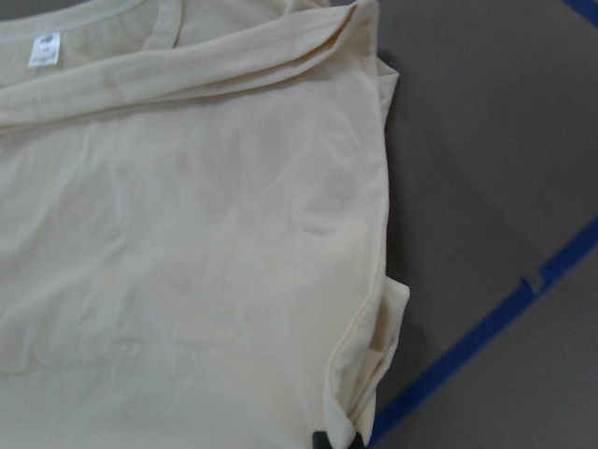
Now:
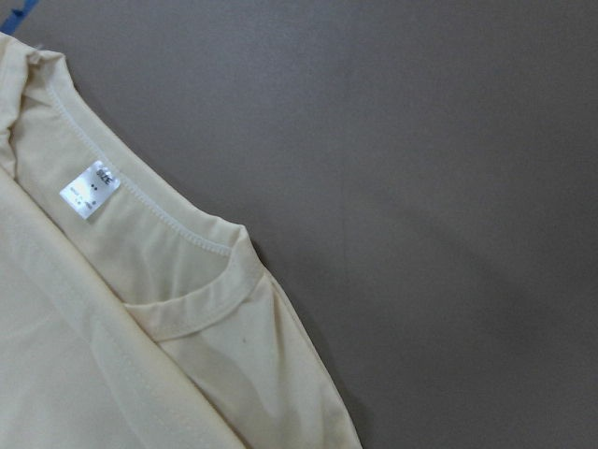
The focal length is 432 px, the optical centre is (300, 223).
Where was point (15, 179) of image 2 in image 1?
out of view
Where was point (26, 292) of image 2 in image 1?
out of view
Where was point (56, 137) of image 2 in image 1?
out of view
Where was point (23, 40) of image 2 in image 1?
out of view
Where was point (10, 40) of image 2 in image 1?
out of view
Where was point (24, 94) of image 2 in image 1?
out of view
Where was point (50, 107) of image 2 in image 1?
out of view
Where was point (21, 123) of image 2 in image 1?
out of view
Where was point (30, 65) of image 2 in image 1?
out of view
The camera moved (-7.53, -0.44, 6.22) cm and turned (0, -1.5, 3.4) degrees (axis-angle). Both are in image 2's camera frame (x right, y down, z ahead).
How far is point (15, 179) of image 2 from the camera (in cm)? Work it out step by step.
In image 1: out of view, so can't triangulate
Estimated depth ≈ 23.9 cm
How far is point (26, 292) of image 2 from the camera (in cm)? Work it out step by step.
In image 1: out of view, so can't triangulate
Estimated depth ≈ 22.8 cm
